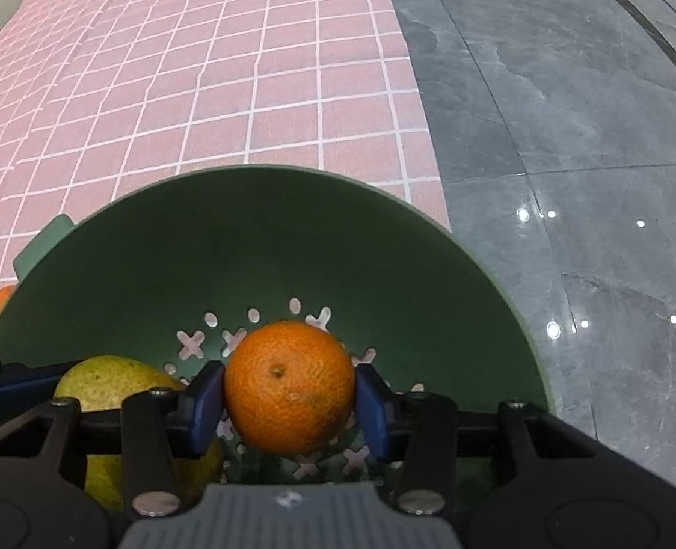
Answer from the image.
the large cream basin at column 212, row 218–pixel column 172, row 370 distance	No large cream basin in this image.
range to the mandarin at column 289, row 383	12.5 cm.
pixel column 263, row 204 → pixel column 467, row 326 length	8.3 cm.
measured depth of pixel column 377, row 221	14.9 cm.
